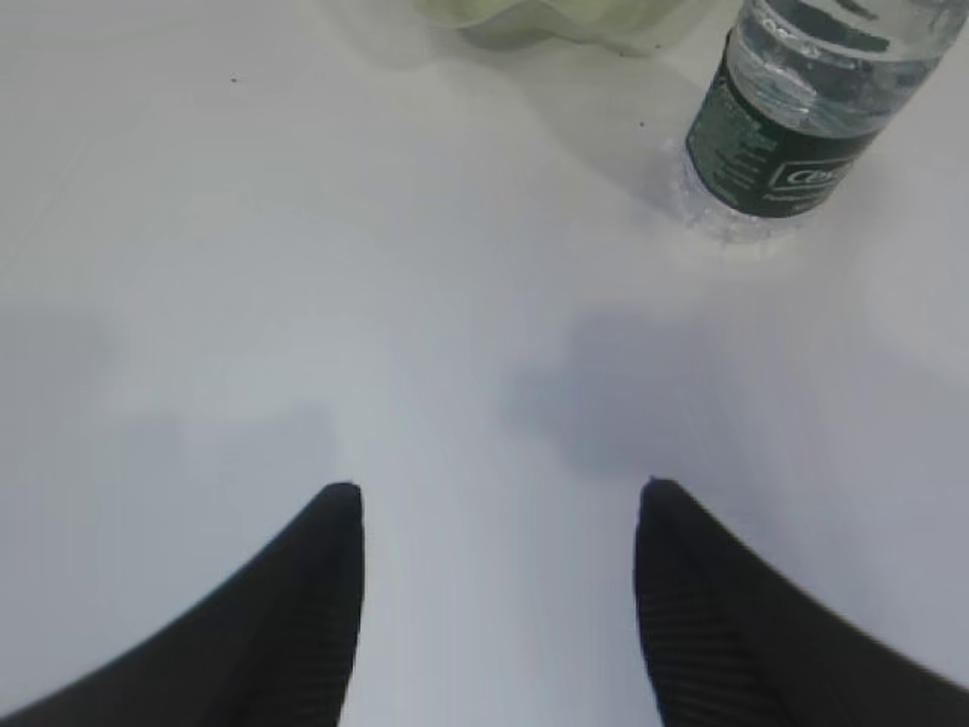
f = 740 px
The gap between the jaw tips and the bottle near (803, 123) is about 18.0 centimeters.
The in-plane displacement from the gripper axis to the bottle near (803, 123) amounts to 9.6 centimeters right and 5.2 centimeters up.
